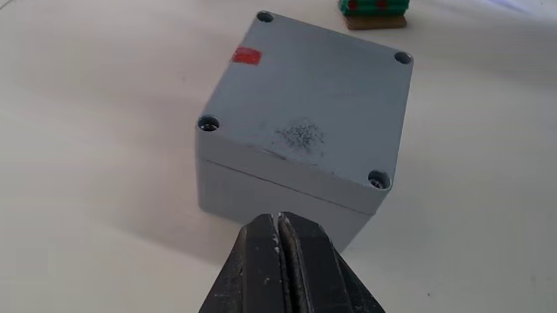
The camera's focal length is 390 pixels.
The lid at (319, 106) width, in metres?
0.069 m
